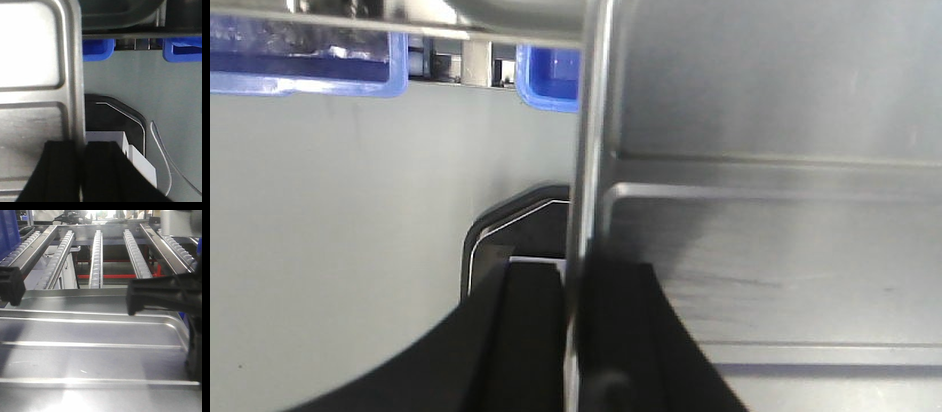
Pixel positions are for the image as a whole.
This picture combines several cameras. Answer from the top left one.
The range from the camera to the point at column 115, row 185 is 3.5 inches.
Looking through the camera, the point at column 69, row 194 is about 3.2 inches away.
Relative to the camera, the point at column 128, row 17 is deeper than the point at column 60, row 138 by 3.1 inches.
